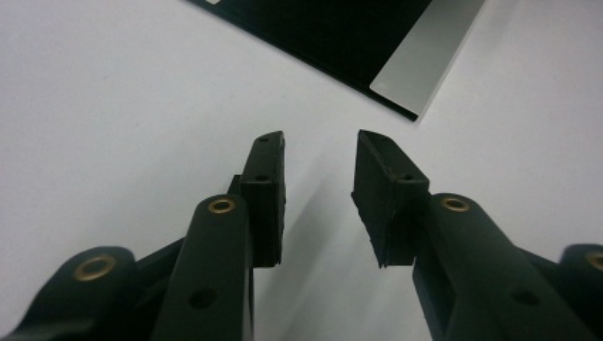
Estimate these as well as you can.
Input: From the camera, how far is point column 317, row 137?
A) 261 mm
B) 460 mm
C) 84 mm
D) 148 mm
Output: D
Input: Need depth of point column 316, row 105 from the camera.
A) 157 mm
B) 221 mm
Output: A
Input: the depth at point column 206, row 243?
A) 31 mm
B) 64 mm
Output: B
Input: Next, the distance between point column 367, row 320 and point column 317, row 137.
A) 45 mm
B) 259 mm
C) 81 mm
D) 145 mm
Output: C
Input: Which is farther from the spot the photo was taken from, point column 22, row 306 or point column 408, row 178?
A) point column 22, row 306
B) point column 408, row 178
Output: A
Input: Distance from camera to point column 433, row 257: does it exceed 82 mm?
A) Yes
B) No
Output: B
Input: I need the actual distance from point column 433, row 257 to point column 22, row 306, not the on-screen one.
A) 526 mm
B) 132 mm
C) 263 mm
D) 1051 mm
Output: B
